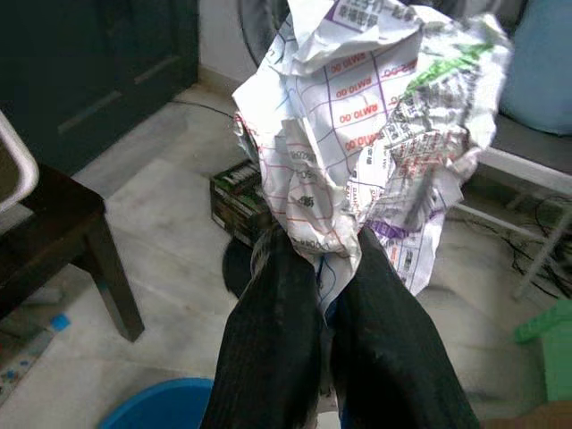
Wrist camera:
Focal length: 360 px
Please compare the spot at x=108, y=259 and the crumpled printed paper at x=357, y=134 and say which is nearer to the camera. -> The crumpled printed paper at x=357, y=134, I think.
Tell me the depth offset from the spot at x=495, y=35 to the spot at x=169, y=308. Give it in inches. -> About 30.3in further away.
farther from camera: the spot at x=63, y=224 than the spot at x=362, y=257? -> Yes
What's the distance to the spot at x=21, y=263 from the camera position, in inches? -> The depth is 16.2in.
